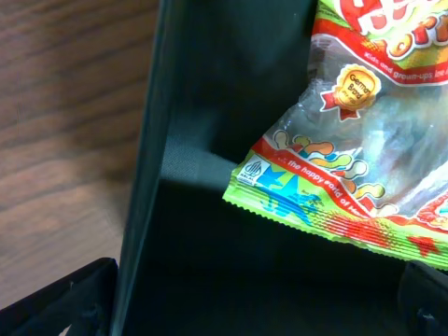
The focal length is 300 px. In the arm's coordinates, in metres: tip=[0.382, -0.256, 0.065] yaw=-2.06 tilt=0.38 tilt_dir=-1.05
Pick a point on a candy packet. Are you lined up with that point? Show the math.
Candy packet: at (358, 171)
Going straight down, the gripper lands at: (228, 211)
Offset right in the picture ~ 0.061 m
Offset up in the picture ~ 0.026 m
Picture right, in the arm's axes = (cos(yaw), sin(yaw)) = (cos(-2.06), sin(-2.06)) = (-0.470, -0.883)
Picture up, in the arm's axes = (-sin(yaw), cos(yaw)) = (0.883, -0.470)
Move = offset right * picture right + offset up * picture up = 0.061 * (-0.470, -0.883) + 0.026 * (0.883, -0.470) = (-0.006, -0.066) m
Target = tip + move = (0.382, -0.256) + (-0.006, -0.066) = (0.376, -0.322) m
Length of the move = sqrt((-0.006)**2 + (-0.066)**2) = 0.066 m
Lined up (within 0.02 m)? 0.066 >= 0.02, so no
